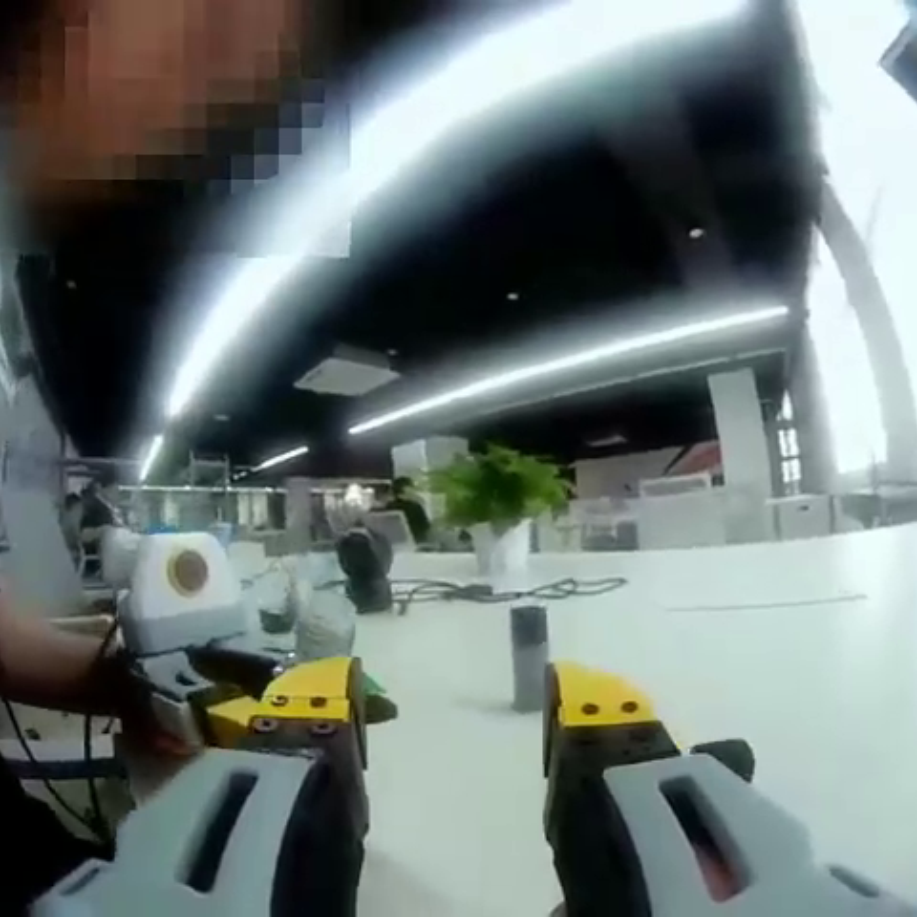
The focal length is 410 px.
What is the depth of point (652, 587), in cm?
62.7
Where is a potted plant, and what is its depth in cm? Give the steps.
Pixel: (495, 488)
Edge pixels: (467, 526), (554, 464)
Span in the image = √((554 - 467)² + (526 - 464)²) = 107 px
Physical span ≈ 25.5 cm
Distance from the camera = focal length × physical span / span in the image = 410 × 25.5 / 107 = 97.7 cm
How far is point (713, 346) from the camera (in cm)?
387.2
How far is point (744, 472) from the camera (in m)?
4.14
